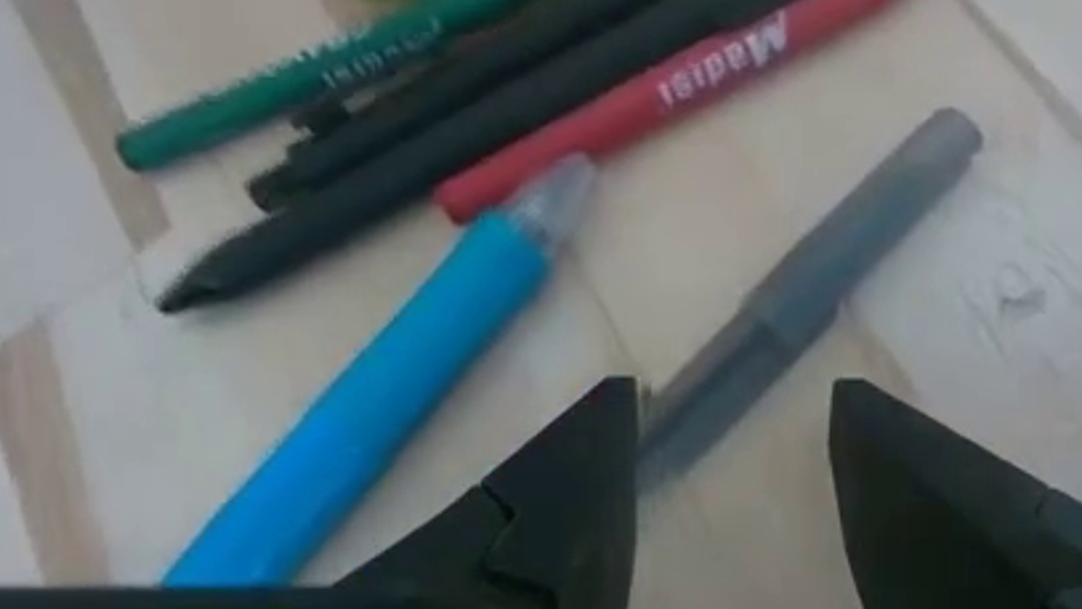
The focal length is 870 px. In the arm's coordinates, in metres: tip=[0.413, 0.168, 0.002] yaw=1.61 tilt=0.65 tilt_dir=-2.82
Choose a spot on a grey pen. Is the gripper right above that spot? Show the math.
Grey pen: at (812, 293)
Going straight down, the gripper lands at: (753, 416)
Gap right in the picture ≈ 0.009 m
Gap up in the picture ≈ 0.018 m
Picture right, in the arm's axes = (cos(yaw), sin(yaw)) = (cos(1.61), sin(1.61)) = (-0.039, 0.999)
Picture up, in the arm's axes = (-sin(yaw), cos(yaw)) = (-0.999, -0.039)
Move = gap right · picture right + gap up · picture up = 0.009 · (-0.039, 0.999) + 0.018 · (-0.999, -0.039) = (-0.018, 0.008) m
Target = tip + move = (0.413, 0.168) + (-0.018, 0.008) = (0.395, 0.176) m
Distance to move = √((-0.018)² + 0.008²) = 0.01970 m
Lined up (within 0.02 m)? 0.01970 < 0.02, so yes
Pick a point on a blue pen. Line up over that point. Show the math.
Blue pen: at (376, 426)
Going straight down, the gripper lands at: (753, 416)
Gap right in the picture ≈ -0.054 m
Gap up in the picture ≈ -0.002 m
Picture right, in the arm's axes = (cos(yaw), sin(yaw)) = (cos(1.61), sin(1.61)) = (-0.039, 0.999)
Picture up, in the arm's axes = (-sin(yaw), cos(yaw)) = (-0.999, -0.039)
Move = gap right · picture right + gap up · picture up = -0.054 · (-0.039, 0.999) + (-0.002) · (-0.999, -0.039) = (0.004, -0.054) m
Target = tip + move = (0.413, 0.168) + (0.004, -0.054) = (0.417, 0.114) m
Distance to move = √(0.004² + (-0.054)²) = 0.054 m
Lined up already (within 0.02 m)? 0.054 ≥ 0.02, so no
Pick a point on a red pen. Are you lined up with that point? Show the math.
Red pen: at (692, 81)
Going straight down, the gripper lands at: (753, 416)
Gap right in the picture ≈ -0.009 m
Gap up in the picture ≈ 0.052 m
Picture right, in the arm's axes = (cos(yaw), sin(yaw)) = (cos(1.61), sin(1.61)) = (-0.039, 0.999)
Picture up, in the arm's axes = (-sin(yaw), cos(yaw)) = (-0.999, -0.039)
Move = gap right · picture right + gap up · picture up = -0.009 · (-0.039, 0.999) + 0.052 · (-0.999, -0.039) = (-0.052, -0.011) m
Target = tip + move = (0.413, 0.168) + (-0.052, -0.011) = (0.361, 0.157) m
Distance to move = √((-0.052)² + (-0.011)²) = 0.053 m
Lined up (within 0.02 m)? 0.053 ≥ 0.02, so no
